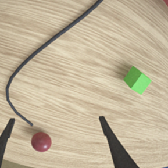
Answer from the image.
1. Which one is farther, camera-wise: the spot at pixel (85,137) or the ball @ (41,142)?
the spot at pixel (85,137)
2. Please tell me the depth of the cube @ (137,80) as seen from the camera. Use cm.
17.5 centimetres
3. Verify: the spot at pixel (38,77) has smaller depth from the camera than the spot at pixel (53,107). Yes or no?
yes
